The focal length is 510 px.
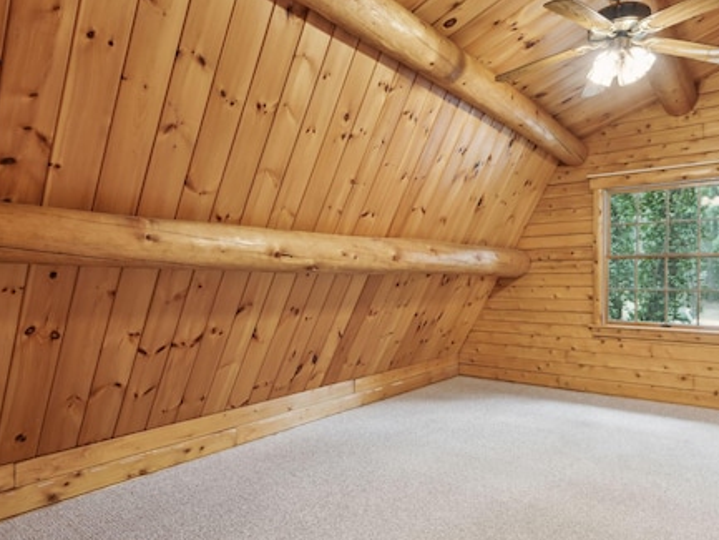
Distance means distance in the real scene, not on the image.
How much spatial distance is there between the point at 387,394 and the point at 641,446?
218 centimetres

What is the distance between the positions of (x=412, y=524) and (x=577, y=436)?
1.71 meters

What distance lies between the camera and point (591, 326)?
4.59m

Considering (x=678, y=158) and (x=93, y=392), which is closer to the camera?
(x=93, y=392)

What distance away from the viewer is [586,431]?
3.48 m

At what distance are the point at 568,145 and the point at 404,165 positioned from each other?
1.91 meters

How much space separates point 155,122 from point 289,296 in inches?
53.4

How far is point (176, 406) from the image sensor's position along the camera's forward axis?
3.10 m

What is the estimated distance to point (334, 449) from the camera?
3.26 metres

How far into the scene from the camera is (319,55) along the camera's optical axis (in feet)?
7.84

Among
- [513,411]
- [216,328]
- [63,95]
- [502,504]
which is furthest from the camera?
[513,411]

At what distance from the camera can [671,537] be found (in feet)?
6.58

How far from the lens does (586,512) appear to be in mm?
2257

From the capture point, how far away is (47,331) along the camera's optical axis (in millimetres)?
2346

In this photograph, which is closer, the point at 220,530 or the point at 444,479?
the point at 220,530

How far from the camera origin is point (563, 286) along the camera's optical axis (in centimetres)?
480

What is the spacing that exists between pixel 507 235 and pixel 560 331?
3.54 feet

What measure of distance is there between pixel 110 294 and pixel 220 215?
603 mm

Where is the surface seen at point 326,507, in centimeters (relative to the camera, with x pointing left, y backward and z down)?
(15, -243, 112)

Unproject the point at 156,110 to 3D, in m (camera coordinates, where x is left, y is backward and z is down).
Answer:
(0.80, -2.13, -0.64)

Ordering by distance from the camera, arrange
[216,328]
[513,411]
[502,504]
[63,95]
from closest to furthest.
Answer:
[63,95], [502,504], [216,328], [513,411]

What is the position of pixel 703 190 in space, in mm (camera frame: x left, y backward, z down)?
(-2981, -4101, -691)

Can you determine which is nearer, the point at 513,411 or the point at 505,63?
the point at 505,63
